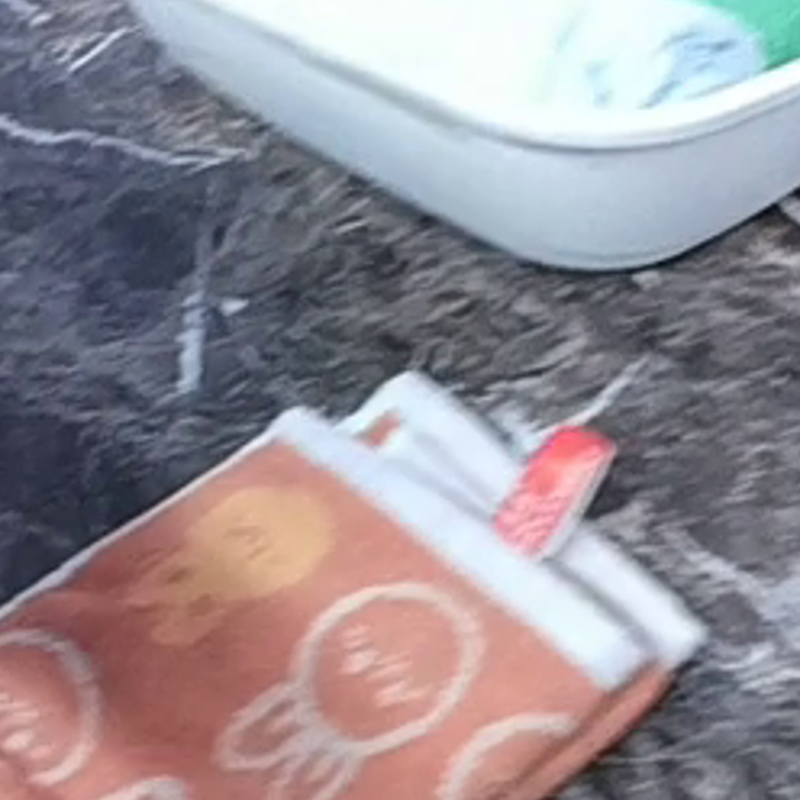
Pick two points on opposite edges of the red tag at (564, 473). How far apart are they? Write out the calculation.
Real span ≈ 3.5 cm
Edge pixels: (518, 545), (592, 431)
Span in the image = √((592 − 518)² + (545 − 431)²) = 136 px
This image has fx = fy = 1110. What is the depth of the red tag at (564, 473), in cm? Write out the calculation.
Depth = focal length × real span / span in the image = 1110 × 3.5 / 136 = 28.6 cm
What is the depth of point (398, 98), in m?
0.32
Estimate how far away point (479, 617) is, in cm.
26.2
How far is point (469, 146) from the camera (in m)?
0.32
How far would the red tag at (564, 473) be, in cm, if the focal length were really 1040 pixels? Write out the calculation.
Depth = focal length × real span / span in the image = 1040 × 3.5 / 136 = 26.8 cm
